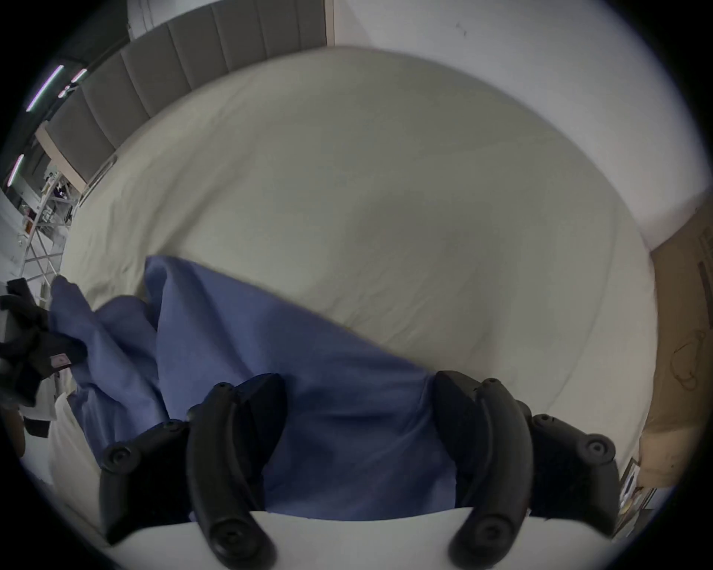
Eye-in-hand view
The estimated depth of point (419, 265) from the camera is 0.116 meters.
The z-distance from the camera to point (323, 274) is 0.113 meters.
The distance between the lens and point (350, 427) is 0.097 meters.
